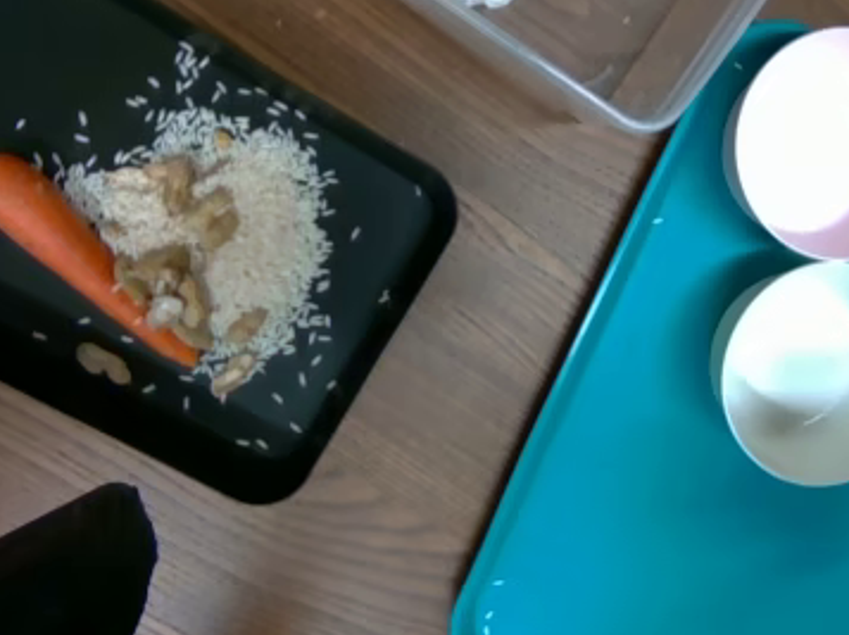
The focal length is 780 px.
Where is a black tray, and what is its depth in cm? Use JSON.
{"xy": [3, 36], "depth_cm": 37.0}
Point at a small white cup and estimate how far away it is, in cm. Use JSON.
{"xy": [821, 343], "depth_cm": 44.1}
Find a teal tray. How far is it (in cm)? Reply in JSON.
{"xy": [669, 564], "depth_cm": 45.1}
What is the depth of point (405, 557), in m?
0.427
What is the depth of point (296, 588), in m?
0.418
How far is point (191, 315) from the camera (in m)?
0.378
